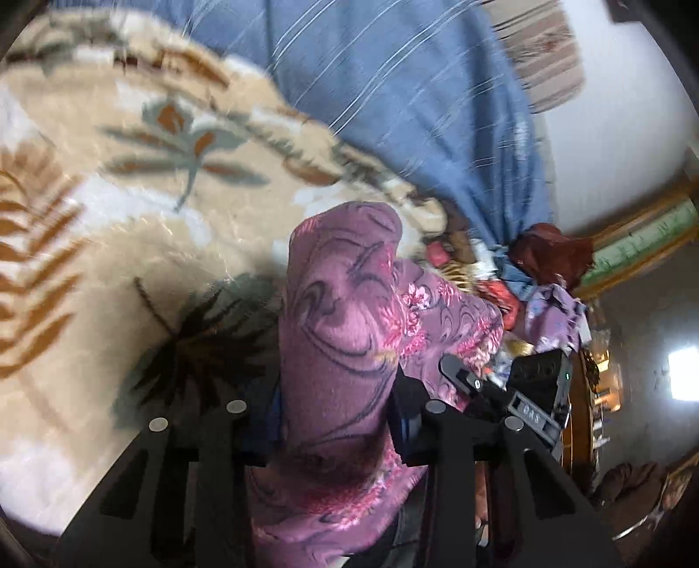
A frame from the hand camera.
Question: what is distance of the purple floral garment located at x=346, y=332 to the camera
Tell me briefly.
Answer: The range from the camera to the purple floral garment located at x=346, y=332 is 85 millimetres.

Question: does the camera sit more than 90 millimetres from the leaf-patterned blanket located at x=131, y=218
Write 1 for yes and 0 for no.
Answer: 1

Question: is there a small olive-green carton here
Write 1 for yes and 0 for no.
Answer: 0

